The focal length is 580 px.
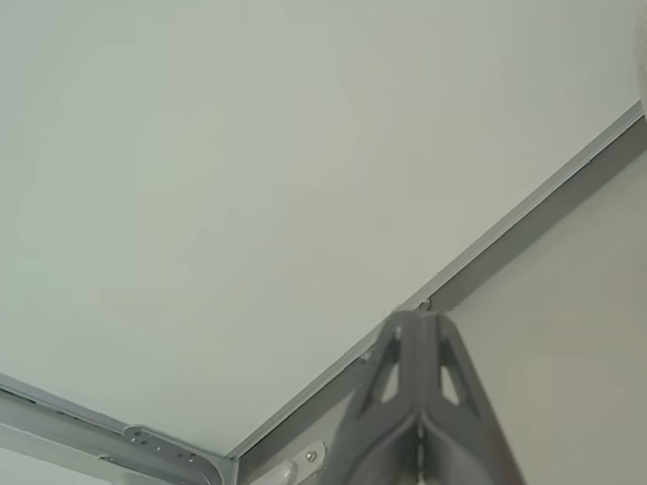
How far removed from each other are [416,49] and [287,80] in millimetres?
134

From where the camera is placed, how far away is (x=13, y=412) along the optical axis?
0.806 metres

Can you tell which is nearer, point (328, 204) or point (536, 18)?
point (536, 18)

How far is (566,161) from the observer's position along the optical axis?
66.3 cm

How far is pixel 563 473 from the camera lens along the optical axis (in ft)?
1.766

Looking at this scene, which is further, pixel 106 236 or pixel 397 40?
pixel 106 236

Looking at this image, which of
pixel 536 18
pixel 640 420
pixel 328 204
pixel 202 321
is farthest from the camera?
pixel 202 321

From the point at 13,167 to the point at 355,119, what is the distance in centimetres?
35.9

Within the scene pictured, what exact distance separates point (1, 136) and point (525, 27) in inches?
21.23

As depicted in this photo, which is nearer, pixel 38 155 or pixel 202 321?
pixel 38 155

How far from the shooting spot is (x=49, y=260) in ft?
2.341

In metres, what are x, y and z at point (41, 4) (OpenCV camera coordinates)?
(-0.249, -0.212, 0.559)

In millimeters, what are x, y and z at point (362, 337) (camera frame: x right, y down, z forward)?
(56, 136, 812)

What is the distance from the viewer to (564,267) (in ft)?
2.244

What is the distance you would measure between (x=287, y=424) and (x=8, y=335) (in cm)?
42.7

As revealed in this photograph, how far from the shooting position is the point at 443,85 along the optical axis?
610 millimetres

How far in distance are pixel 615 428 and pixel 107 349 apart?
63.3cm

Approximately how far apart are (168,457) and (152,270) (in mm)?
350

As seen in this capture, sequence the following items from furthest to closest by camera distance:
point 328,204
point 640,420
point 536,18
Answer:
point 328,204 > point 536,18 > point 640,420

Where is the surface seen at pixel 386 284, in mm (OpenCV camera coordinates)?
(84, 56, 756)

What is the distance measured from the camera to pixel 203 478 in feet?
3.003

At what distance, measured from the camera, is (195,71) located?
0.598 m

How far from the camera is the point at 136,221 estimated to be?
2.261ft
